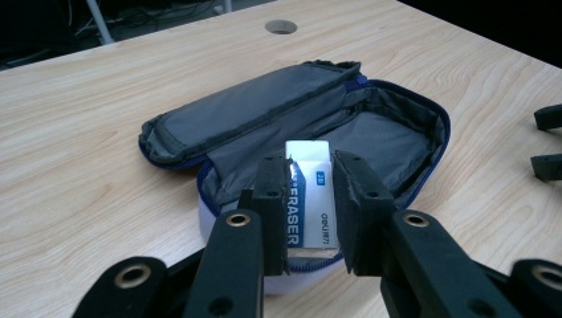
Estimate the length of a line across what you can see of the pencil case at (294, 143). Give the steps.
True size ≈ 23.9 cm
Edges: (154, 165), (448, 120)
Size in the image = √((448 - 154)² + (165 - 120)²) = 297 px
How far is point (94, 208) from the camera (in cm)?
22.5
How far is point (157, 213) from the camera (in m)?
0.225
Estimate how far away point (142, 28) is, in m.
1.654
